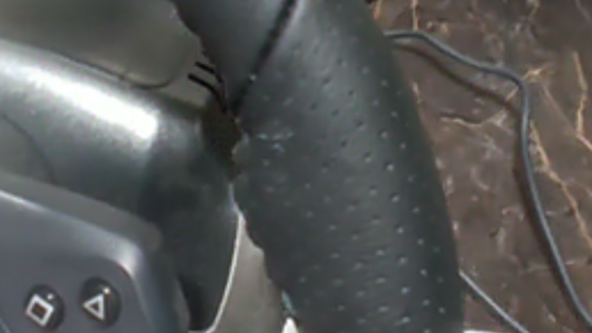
pixel (583, 288) observed depth:
0.432 m.
pixel (567, 205) observed depth:
0.449 m.
pixel (508, 177) observed depth:
0.452 m.
pixel (526, 331) observed depth:
0.418 m.
pixel (561, 177) observed depth:
0.455 m.
pixel (547, 191) observed depth:
0.451 m.
pixel (404, 17) z distance from camera:
0.487 m.
3D distance between pixel (583, 288) and pixel (526, 331):
0.033 m.
